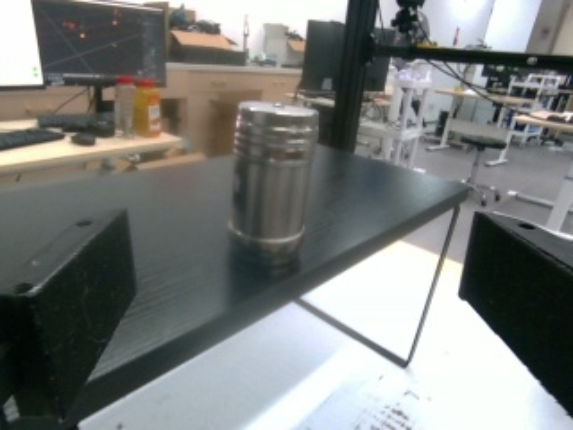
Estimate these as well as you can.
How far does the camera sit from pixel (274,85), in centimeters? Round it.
334 cm

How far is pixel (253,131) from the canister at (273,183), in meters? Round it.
0.03 m

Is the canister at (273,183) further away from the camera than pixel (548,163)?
no

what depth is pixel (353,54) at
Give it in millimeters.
1395 mm

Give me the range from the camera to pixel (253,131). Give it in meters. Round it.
0.18 m

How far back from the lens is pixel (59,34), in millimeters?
1410 mm

